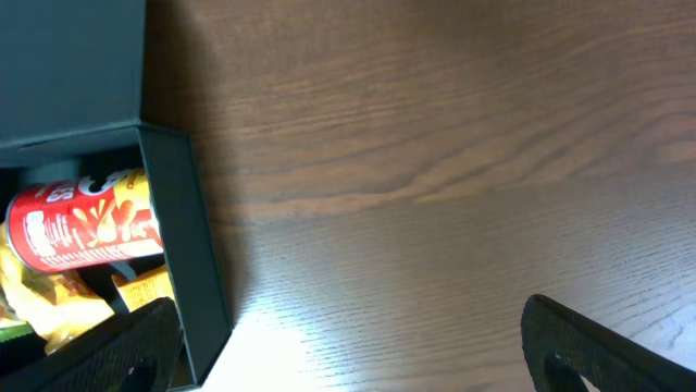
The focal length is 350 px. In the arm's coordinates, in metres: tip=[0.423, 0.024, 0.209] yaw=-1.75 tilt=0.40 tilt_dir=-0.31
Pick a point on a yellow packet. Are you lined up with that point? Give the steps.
Yellow packet: pixel (150, 288)
Going straight down, the gripper lands at: (333, 225)
Offset right in the picture ≈ -0.130 m
Offset up in the picture ≈ -0.038 m
Picture right, in the arm's axes = (cos(yaw), sin(yaw)) = (cos(-1.75), sin(-1.75)) = (-0.178, -0.984)
Picture up, in the arm's axes = (-sin(yaw), cos(yaw)) = (0.984, -0.178)
Move = offset right × picture right + offset up × picture up = -0.130 × (-0.178, -0.984) + (-0.038) × (0.984, -0.178) = (-0.014, 0.135) m
New position = tip + move = (0.423, 0.024) + (-0.014, 0.135) = (0.409, 0.159) m
Distance to move = √((-0.014)² + 0.135²) = 0.136 m
Lined up (within 0.02 m)? 0.136 ≥ 0.02, so no
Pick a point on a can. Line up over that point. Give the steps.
Can: pixel (83, 223)
Going straight down, the gripper lands at: (333, 225)
Offset right in the picture ≈ -0.154 m
Offset up in the picture ≈ 0.012 m
Picture right, in the arm's axes = (cos(yaw), sin(yaw)) = (cos(-1.75), sin(-1.75)) = (-0.178, -0.984)
Picture up, in the arm's axes = (-sin(yaw), cos(yaw)) = (0.984, -0.178)
Move = offset right × picture right + offset up × picture up = -0.154 × (-0.178, -0.984) + 0.012 × (0.984, -0.178) = (0.039, 0.149) m
New position = tip + move = (0.423, 0.024) + (0.039, 0.149) = (0.462, 0.173) m
Distance to move = √(0.039² + 0.149²) = 0.154 m
Lined up to begin with (within 0.02 m)? 0.154 ≥ 0.02, so no
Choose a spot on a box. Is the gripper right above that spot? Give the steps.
Box: pixel (76, 134)
Going straight down, the gripper lands at: (333, 225)
Offset right in the picture ≈ -0.155 m
Offset up in the picture ≈ 0.066 m
Picture right, in the arm's axes = (cos(yaw), sin(yaw)) = (cos(-1.75), sin(-1.75)) = (-0.178, -0.984)
Picture up, in the arm's axes = (-sin(yaw), cos(yaw)) = (0.984, -0.178)
Move = offset right × picture right + offset up × picture up = -0.155 × (-0.178, -0.984) + 0.066 × (0.984, -0.178) = (0.093, 0.141) m
New position = tip + move = (0.423, 0.024) + (0.093, 0.141) = (0.516, 0.165) m
Distance to move = √(0.093² + 0.141²) = 0.169 m
Lined up (within 0.02 m)? 0.169 ≥ 0.02, so no
